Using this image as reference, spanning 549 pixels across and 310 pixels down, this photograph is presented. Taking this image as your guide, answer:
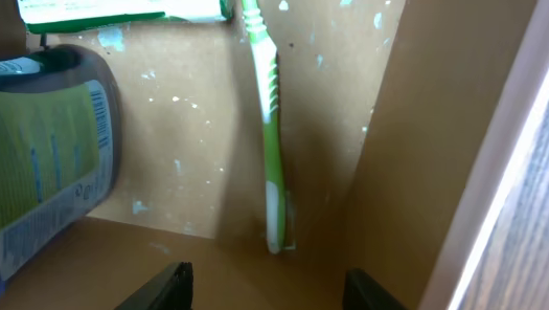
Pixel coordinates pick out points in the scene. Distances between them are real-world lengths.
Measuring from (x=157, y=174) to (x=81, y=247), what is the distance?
0.170ft

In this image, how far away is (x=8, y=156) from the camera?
0.313 ft

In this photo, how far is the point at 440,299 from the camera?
98 millimetres

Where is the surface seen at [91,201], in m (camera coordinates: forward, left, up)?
(0.152, 0.084, -0.021)

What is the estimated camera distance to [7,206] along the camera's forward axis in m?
0.096

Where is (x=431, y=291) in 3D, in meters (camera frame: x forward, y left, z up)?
(0.101, -0.047, -0.041)

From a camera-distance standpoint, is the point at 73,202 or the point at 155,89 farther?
the point at 155,89

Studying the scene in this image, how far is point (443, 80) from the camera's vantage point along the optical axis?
11.8cm

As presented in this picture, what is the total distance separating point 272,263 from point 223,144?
71 mm

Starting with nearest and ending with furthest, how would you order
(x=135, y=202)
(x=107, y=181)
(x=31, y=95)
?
(x=31, y=95) → (x=107, y=181) → (x=135, y=202)

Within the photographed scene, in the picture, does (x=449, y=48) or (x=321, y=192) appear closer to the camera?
(x=449, y=48)

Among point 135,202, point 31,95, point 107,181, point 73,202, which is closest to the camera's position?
point 31,95

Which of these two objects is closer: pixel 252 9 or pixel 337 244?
pixel 252 9

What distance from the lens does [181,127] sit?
18.0cm

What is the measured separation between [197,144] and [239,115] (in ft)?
0.092

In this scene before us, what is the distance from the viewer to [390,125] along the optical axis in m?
0.155

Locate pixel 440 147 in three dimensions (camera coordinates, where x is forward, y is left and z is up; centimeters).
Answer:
(11.1, -5.4, 0.3)

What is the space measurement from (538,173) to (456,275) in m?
0.146

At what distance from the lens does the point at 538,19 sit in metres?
0.081

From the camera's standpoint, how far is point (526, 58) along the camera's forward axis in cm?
8.3

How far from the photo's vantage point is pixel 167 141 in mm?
182

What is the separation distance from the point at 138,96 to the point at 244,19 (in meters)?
0.069

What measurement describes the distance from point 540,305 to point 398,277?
0.172 m
